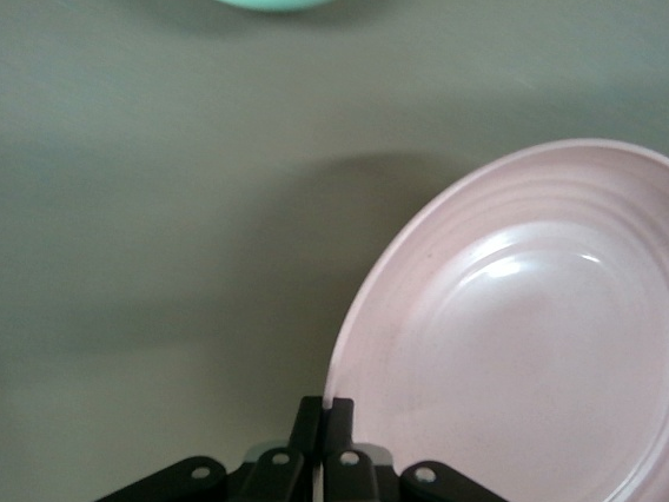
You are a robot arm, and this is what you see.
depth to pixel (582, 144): 16 cm
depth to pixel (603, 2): 25 cm
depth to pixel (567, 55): 25 cm
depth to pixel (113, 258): 28 cm
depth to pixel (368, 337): 17 cm
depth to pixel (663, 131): 27 cm
